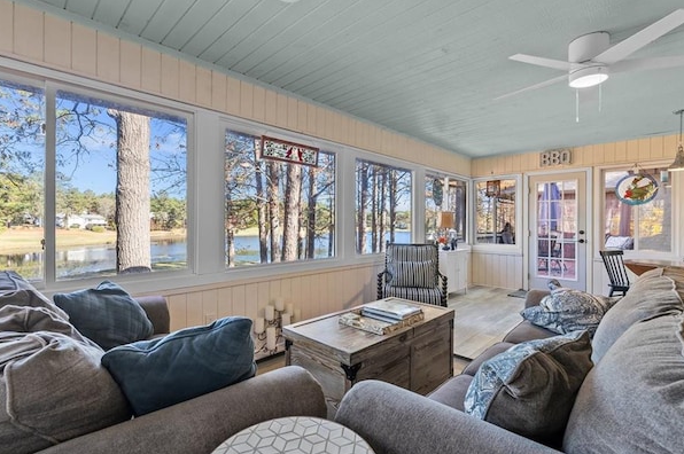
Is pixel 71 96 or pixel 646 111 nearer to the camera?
pixel 71 96

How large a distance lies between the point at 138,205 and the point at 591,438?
2728mm

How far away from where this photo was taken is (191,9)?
1.94 meters

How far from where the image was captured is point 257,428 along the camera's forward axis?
2.69 ft

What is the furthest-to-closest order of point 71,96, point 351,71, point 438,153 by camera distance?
point 438,153, point 351,71, point 71,96

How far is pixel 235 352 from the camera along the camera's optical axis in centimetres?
94

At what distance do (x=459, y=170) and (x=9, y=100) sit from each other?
18.4 feet

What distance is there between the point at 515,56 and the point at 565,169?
397cm

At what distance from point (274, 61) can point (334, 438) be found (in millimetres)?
2567

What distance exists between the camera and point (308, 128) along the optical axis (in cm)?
334

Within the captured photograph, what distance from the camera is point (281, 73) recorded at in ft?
9.01

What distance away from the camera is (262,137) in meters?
3.01

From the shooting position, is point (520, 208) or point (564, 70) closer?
point (564, 70)

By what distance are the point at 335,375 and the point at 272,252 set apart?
160 centimetres

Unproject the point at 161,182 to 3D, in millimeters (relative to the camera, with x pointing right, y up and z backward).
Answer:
(-1398, 341, -2478)

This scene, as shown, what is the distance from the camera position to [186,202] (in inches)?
101

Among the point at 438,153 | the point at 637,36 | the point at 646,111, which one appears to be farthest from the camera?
the point at 438,153

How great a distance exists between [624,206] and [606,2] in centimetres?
413

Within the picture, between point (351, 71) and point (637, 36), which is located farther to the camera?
point (351, 71)

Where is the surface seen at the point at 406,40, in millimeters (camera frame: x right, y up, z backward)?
(439, 1263, -2197)

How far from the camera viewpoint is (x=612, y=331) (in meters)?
1.26

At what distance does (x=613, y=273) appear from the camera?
3.83 metres

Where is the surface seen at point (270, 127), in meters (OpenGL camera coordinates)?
(-0.68, 0.94, -3.04)
